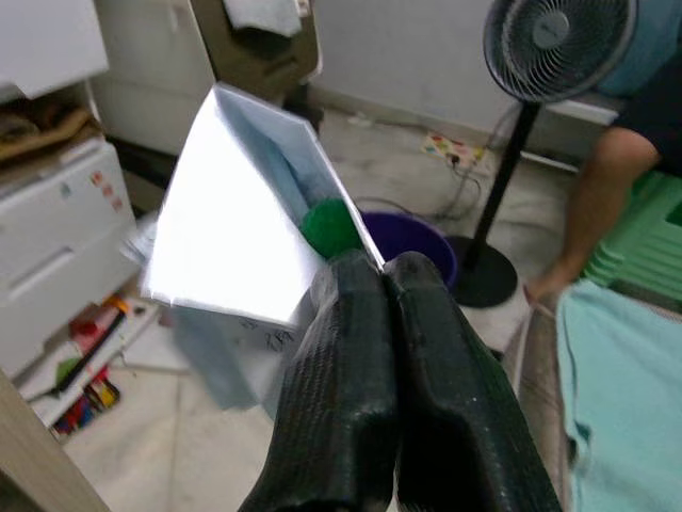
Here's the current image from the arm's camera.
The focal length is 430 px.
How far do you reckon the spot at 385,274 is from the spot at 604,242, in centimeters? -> 131.7
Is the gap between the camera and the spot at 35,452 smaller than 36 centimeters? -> no
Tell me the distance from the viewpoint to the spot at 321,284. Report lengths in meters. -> 0.087
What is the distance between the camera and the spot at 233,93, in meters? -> 0.119
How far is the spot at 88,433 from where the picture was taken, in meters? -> 0.851
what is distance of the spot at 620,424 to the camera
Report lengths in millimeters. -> 483
